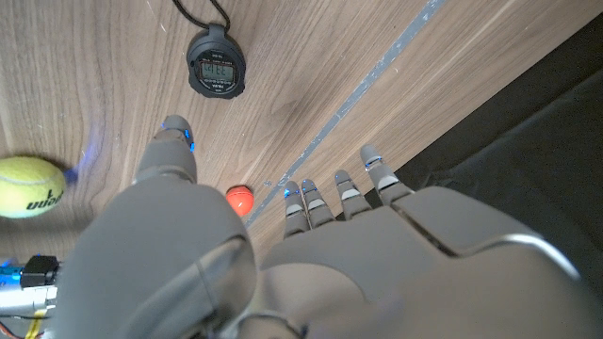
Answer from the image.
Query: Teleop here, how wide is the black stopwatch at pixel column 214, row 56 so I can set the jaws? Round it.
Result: 6 centimetres
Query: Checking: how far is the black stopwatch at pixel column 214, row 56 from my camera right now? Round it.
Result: 21 centimetres
